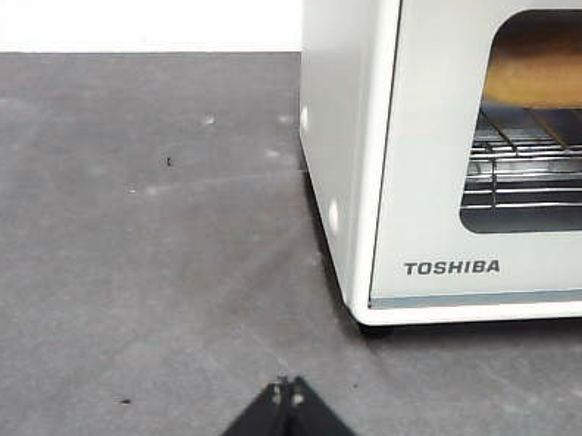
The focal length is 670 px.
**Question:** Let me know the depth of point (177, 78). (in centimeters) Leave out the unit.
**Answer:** 65.2

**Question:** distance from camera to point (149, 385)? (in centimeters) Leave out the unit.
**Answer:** 29.0

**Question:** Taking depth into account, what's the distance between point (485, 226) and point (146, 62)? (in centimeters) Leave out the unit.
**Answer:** 50.9

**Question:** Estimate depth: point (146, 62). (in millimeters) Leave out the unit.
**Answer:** 694

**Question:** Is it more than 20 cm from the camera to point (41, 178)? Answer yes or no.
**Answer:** Yes.

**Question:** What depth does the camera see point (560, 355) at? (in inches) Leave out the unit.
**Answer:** 12.2

